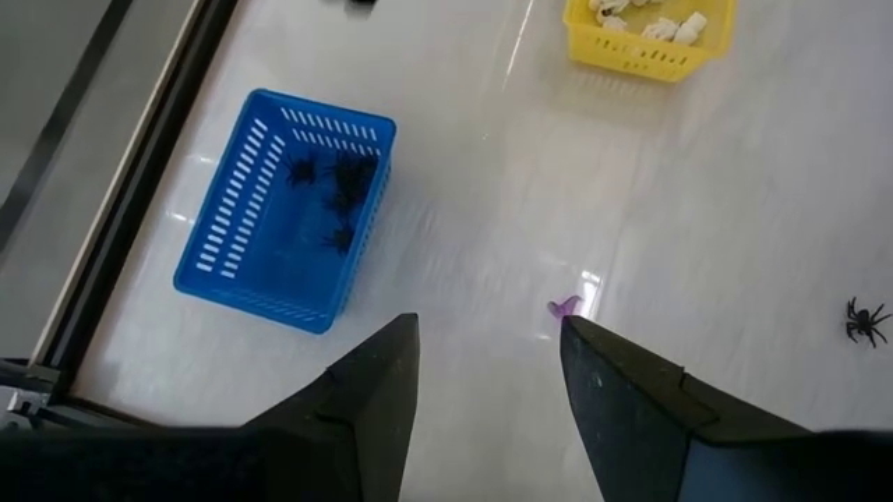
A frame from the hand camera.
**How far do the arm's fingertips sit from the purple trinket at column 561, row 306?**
approximately 23.6 cm

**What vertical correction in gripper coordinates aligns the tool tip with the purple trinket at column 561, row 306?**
9.3 cm down

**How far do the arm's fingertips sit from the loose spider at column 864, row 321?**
approximately 35.1 cm

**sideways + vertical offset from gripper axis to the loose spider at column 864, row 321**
28.2 cm right and 9.6 cm down

